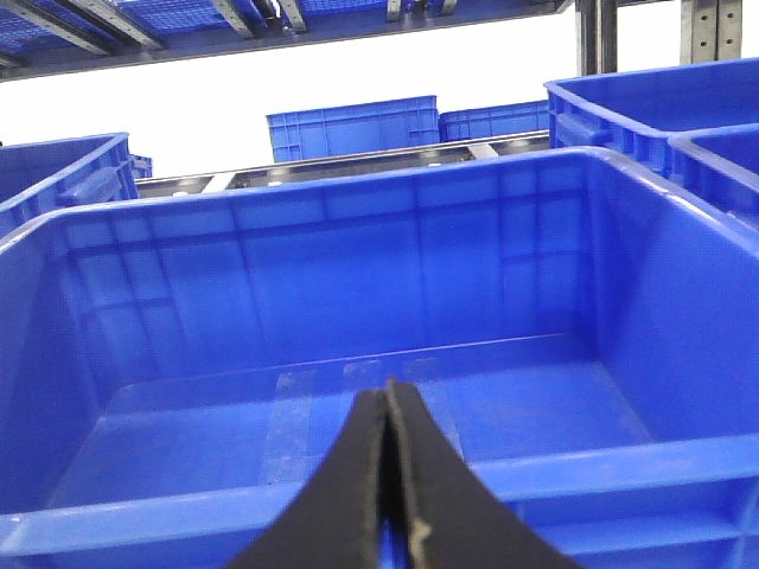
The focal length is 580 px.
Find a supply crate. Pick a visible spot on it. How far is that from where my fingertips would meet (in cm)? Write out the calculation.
Where the fingertips would meet: pixel (387, 430), depth ≈ 11.7 cm
Supply crate: pixel (401, 123), depth ≈ 137.0 cm
Forward = object depth − fingertip depth = 137.0 − 11.7 = 125.3 cm
Right of the fingertips ≈ 4.0 cm
Down from the fingertips ≈ -38.2 cm
Total distance = √(forward² + right² + down²) = √(125.3² + 4.0² + (-38.2)²) = 131.1 cm
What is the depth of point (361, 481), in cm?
8.0
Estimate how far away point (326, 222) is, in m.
0.441
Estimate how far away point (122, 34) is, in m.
1.683
